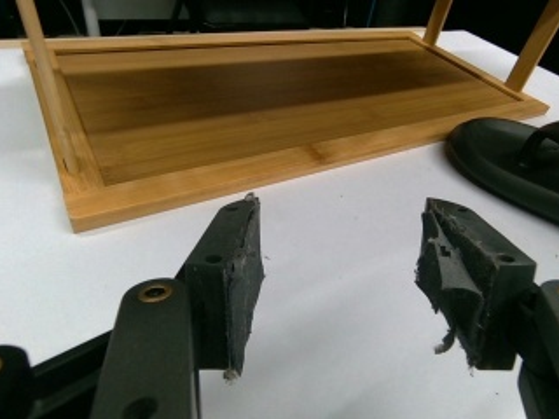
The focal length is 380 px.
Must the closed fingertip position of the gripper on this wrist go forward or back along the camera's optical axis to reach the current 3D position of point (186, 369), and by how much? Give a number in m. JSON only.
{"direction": "back", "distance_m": 0.057}

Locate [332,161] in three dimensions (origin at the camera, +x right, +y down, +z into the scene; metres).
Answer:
(0.038, -0.034, 0.265)

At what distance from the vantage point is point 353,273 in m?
0.203

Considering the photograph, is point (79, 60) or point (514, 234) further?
point (79, 60)

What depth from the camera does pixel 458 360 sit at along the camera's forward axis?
17.0 cm

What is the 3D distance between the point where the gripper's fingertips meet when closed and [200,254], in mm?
49

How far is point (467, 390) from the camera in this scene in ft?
0.527

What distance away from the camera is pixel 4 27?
126.3 cm

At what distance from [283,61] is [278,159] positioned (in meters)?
0.177

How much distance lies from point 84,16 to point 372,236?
160.6 cm

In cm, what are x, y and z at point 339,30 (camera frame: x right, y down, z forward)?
(7.9, -23.3, 48.7)

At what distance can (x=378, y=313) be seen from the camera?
18.5 cm

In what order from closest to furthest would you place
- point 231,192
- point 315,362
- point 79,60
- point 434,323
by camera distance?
point 315,362
point 434,323
point 231,192
point 79,60

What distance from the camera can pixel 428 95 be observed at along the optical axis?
379mm

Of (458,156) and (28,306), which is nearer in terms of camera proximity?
(28,306)

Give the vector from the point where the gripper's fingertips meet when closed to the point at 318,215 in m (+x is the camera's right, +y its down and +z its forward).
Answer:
(0.005, -0.004, 0.120)

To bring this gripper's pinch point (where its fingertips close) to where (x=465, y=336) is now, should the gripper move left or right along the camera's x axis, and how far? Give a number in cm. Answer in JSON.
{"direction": "right", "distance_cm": 2.1}

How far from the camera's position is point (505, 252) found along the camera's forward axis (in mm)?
74

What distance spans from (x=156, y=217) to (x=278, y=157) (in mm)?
87

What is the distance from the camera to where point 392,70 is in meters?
0.412

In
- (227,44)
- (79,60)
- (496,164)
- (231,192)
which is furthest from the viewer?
(227,44)

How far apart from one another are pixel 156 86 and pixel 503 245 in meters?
0.300

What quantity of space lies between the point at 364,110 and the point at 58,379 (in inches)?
12.31

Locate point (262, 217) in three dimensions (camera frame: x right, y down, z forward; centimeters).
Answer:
(-0.9, 0.5, 22.6)

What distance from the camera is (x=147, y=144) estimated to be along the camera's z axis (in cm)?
25.6

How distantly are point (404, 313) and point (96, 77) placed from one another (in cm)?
28.8

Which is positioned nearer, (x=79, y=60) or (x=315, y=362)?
(x=315, y=362)
